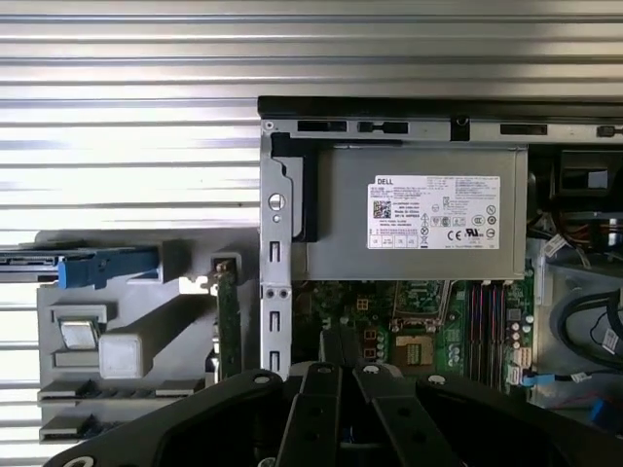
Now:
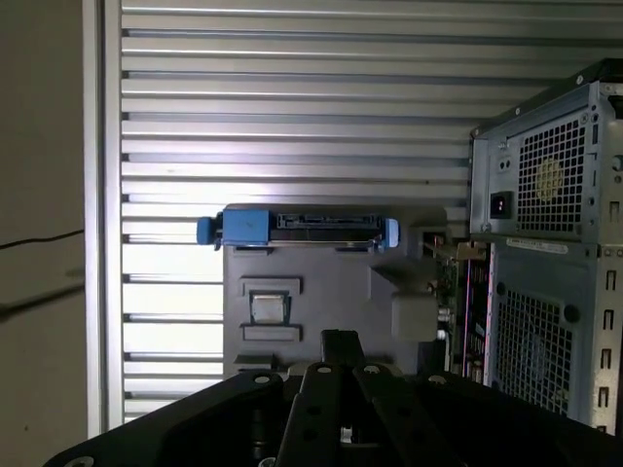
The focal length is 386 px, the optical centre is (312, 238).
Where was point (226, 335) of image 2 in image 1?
[42, 361]
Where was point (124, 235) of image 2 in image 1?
out of view
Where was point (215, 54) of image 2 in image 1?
[23, 83]
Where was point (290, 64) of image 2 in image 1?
[98, 91]
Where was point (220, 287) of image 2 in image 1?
[33, 314]
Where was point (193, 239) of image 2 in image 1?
hidden
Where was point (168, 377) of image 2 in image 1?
out of view
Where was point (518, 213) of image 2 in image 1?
hidden
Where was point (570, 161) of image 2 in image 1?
hidden
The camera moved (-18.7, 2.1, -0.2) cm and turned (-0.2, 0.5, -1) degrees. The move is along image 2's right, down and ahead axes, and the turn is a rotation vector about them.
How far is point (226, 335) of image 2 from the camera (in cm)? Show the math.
In image 1: (42, 361)
Lens distortion: small
Corrected for the turn = (42, 361) rotated by (0.2, -0.5, 1) degrees = (35, 355)
Shift in x = 35 - 226 = -191 px
Pixels from centre = 35 - 312 = -277 px
Depth = (focal length * move right - pixels from centre * move ahead) / shift = (386 * (-18.7) - (-277) * (-0.2)) / (-191) = (-7218.2 - 55.4) / (-191) = -7273.6 / (-191) = 38.1 cm
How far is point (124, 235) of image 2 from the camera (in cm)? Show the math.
In image 1: out of view, so can't triangulate
Estimated depth ~ 37.6 cm
